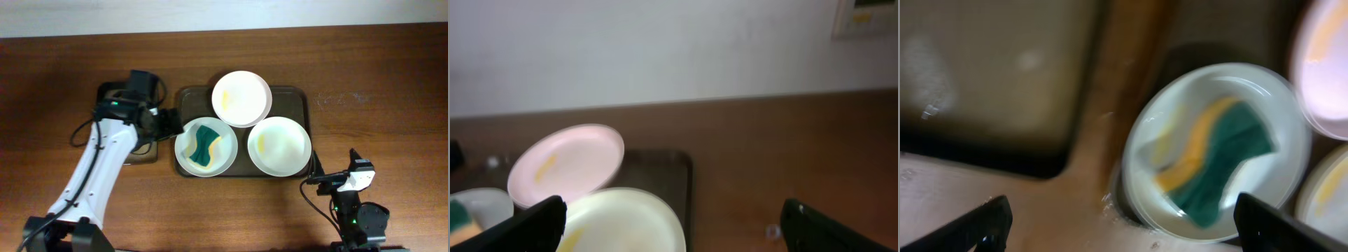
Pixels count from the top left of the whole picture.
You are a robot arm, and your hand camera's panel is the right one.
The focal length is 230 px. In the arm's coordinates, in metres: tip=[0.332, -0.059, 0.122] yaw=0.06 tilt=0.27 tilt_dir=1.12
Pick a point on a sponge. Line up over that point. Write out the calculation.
Sponge: pixel (1216, 161)
Spot straight below the gripper: (1105, 131)
Error right in the picture ≈ 0.098 m
Error up in the picture ≈ -0.022 m
Picture right, in the arm's axes = (cos(yaw), sin(yaw)) = (cos(0.06), sin(0.06)) = (0.998, 0.060)
Picture up, in the arm's axes = (-sin(yaw), cos(yaw)) = (-0.060, 0.998)
Move = error right * picture right + error up * picture up = 0.098 * (0.998, 0.060) + (-0.022) * (-0.060, 0.998) = (0.099, -0.016) m
Goal = tip + move = (0.332, -0.059) + (0.099, -0.016) = (0.431, -0.075) m
Distance to move = sqrt(0.099^2 + (-0.016)^2) = 0.100 m
Lined up before the move (within 0.02 m)? 0.100 >= 0.02, so no
